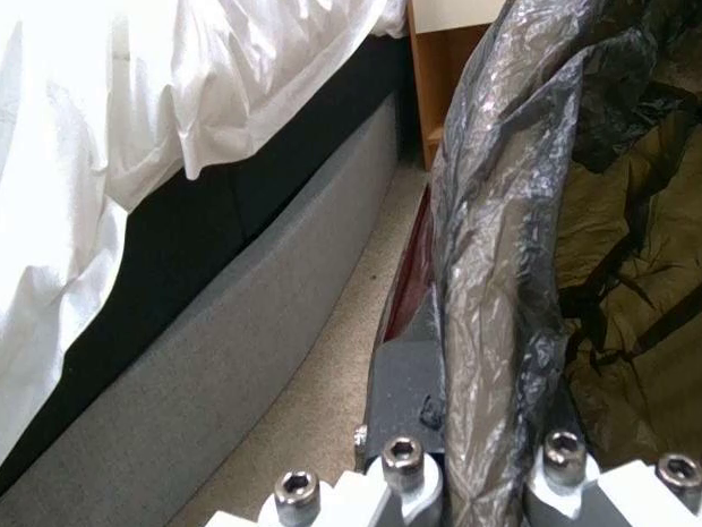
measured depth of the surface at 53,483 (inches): 23.3
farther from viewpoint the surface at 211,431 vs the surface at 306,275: surface at 306,275
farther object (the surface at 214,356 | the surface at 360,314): surface at 360,314
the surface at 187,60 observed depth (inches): 22.3
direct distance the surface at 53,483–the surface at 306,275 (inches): 17.0
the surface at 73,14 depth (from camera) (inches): 19.9
